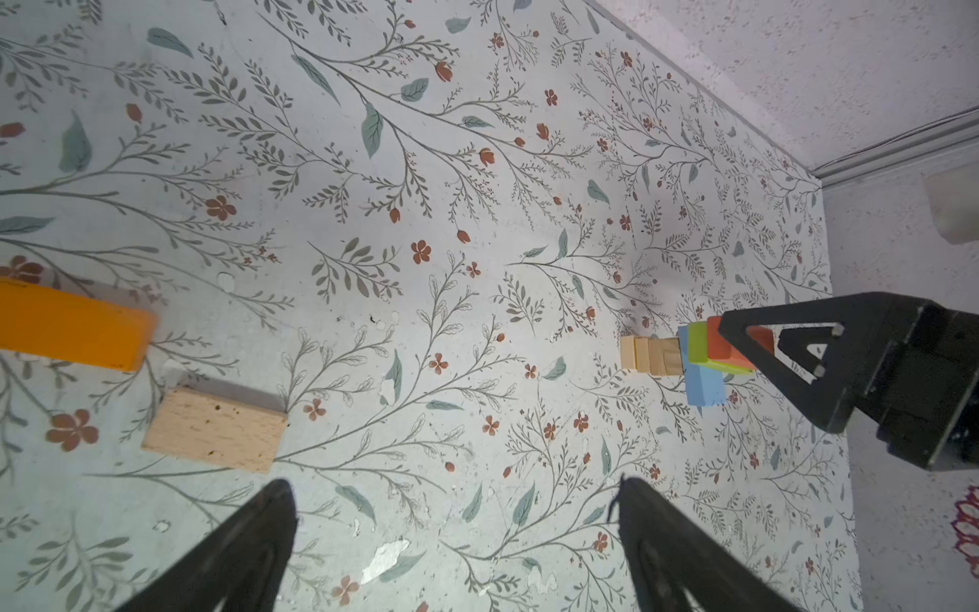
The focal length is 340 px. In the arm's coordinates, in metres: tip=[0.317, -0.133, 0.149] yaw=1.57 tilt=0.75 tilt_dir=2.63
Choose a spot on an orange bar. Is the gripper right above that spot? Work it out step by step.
Orange bar: pixel (62, 326)
Spot straight below the gripper: (365, 423)
Offset right in the picture: about -0.143 m
Offset up in the picture: about 0.052 m
Picture right, in the arm's axes = (cos(yaw), sin(yaw)) = (cos(1.57), sin(1.57)) = (0.001, 1.000)
Picture up, in the arm's axes = (-sin(yaw), cos(yaw)) = (-1.000, 0.001)
Move = offset right * picture right + offset up * picture up = -0.143 * (0.001, 1.000) + 0.052 * (-1.000, 0.001) = (-0.052, -0.143) m
Goal = tip + move = (0.317, -0.133) + (-0.052, -0.143) = (0.265, -0.276) m
Distance to move = sqrt((-0.052)^2 + (-0.143)^2) = 0.152 m
Lined up (within 0.02 m)? 0.152 >= 0.02, so no
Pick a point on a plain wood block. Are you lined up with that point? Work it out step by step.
Plain wood block: pixel (205, 428)
Spot straight below the gripper: (365, 423)
Offset right in the picture: about -0.083 m
Offset up in the picture: about 0.005 m
Picture right, in the arm's axes = (cos(yaw), sin(yaw)) = (cos(1.57), sin(1.57)) = (0.001, 1.000)
Picture up, in the arm's axes = (-sin(yaw), cos(yaw)) = (-1.000, 0.001)
Move = offset right * picture right + offset up * picture up = -0.083 * (0.001, 1.000) + 0.005 * (-1.000, 0.001) = (-0.005, -0.083) m
Goal = tip + move = (0.317, -0.133) + (-0.005, -0.083) = (0.312, -0.216) m
Distance to move = sqrt((-0.005)^2 + (-0.083)^2) = 0.083 m
Lined up (within 0.02 m)? 0.083 >= 0.02, so no
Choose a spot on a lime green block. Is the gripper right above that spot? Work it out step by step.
Lime green block: pixel (698, 328)
Spot straight below the gripper: (365, 423)
Offset right in the picture: about 0.231 m
Offset up in the picture: about 0.059 m
Picture right, in the arm's axes = (cos(yaw), sin(yaw)) = (cos(1.57), sin(1.57)) = (0.001, 1.000)
Picture up, in the arm's axes = (-sin(yaw), cos(yaw)) = (-1.000, 0.001)
Move = offset right * picture right + offset up * picture up = 0.231 * (0.001, 1.000) + 0.059 * (-1.000, 0.001) = (-0.059, 0.231) m
Goal = tip + move = (0.317, -0.133) + (-0.059, 0.231) = (0.258, 0.098) m
Distance to move = sqrt((-0.059)^2 + 0.231^2) = 0.238 m
Lined up (within 0.02 m)? 0.238 >= 0.02, so no
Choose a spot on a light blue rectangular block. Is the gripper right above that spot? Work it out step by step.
Light blue rectangular block: pixel (705, 381)
Spot straight below the gripper: (365, 423)
Offset right in the picture: about 0.250 m
Offset up in the picture: about 0.021 m
Picture right, in the arm's axes = (cos(yaw), sin(yaw)) = (cos(1.57), sin(1.57)) = (0.001, 1.000)
Picture up, in the arm's axes = (-sin(yaw), cos(yaw)) = (-1.000, 0.001)
Move = offset right * picture right + offset up * picture up = 0.250 * (0.001, 1.000) + 0.021 * (-1.000, 0.001) = (-0.021, 0.250) m
Goal = tip + move = (0.317, -0.133) + (-0.021, 0.250) = (0.296, 0.117) m
Distance to move = sqrt((-0.021)^2 + 0.250^2) = 0.251 m
Lined up (within 0.02 m)? 0.251 >= 0.02, so no
